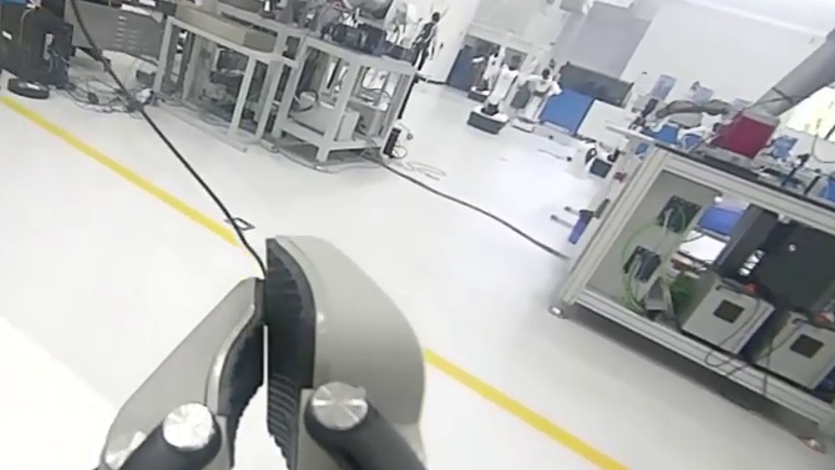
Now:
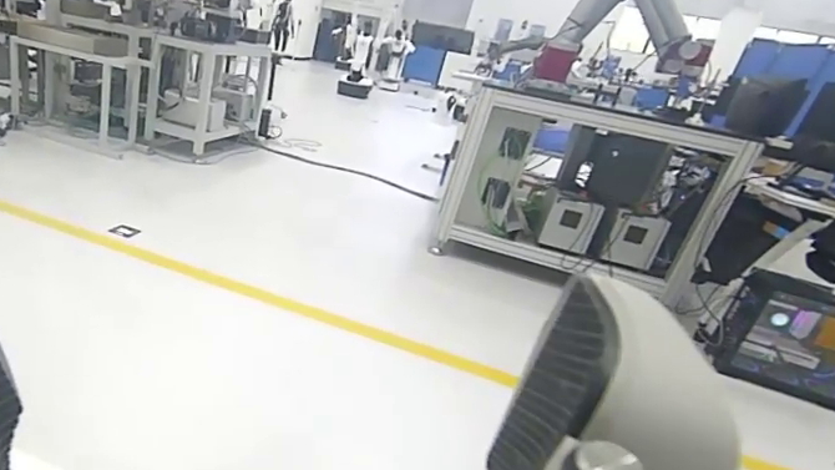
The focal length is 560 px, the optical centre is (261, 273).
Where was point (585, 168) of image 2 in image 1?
[753, 258]
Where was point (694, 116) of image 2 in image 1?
out of view
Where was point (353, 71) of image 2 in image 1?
[488, 104]
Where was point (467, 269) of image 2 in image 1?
[591, 340]
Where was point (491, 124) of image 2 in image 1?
[656, 188]
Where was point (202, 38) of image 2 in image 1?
[351, 46]
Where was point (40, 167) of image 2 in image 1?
[170, 146]
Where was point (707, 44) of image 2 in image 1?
out of view
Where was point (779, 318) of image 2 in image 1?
out of view
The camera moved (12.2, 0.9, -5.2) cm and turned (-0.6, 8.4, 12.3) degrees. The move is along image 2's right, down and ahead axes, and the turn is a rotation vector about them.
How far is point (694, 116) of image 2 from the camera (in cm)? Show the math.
Same point in image 1: out of view, so can't triangulate
Depth ~ 285.0 cm
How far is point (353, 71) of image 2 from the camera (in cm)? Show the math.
Same point in image 1: (488, 104)
Lens distortion: small
With the camera's turn undone = (488, 104) rotated by (0.6, -8.4, -12.3) degrees = (359, 71)
Parallax in x = 359 - 353 = 6 px, too small to triangulate
Depth ~ 668.2 cm
